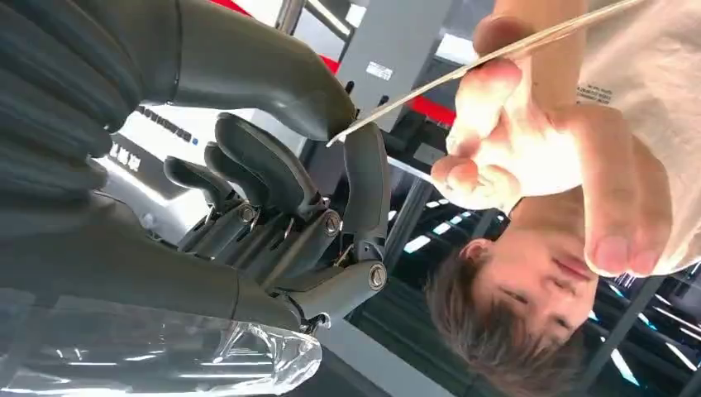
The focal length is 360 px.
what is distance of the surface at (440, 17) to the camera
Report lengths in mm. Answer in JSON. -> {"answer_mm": 871}
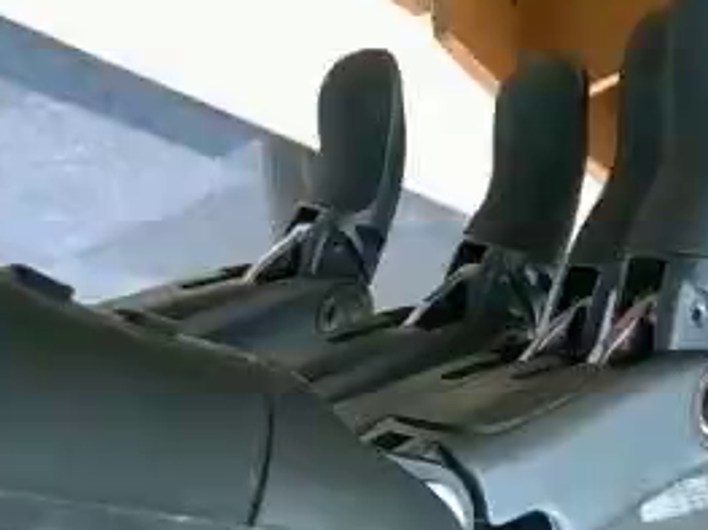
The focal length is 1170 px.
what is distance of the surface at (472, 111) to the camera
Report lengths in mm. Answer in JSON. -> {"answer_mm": 454}
